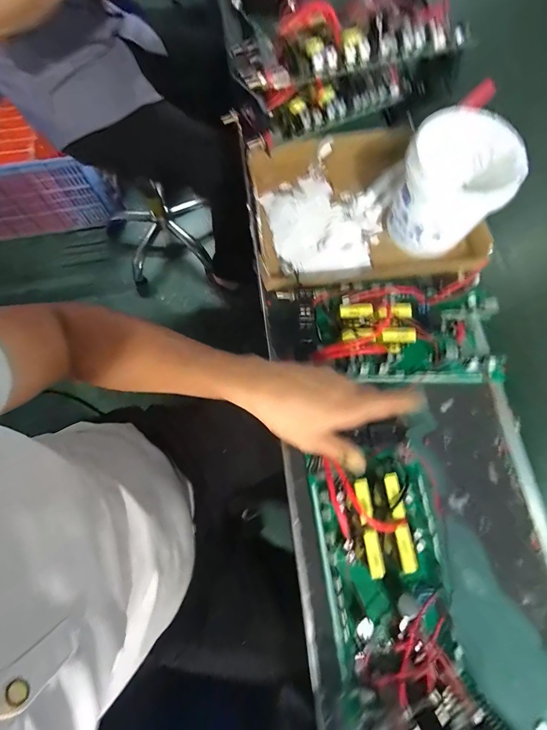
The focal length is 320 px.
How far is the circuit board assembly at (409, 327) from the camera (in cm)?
39.8
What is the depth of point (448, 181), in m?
0.352
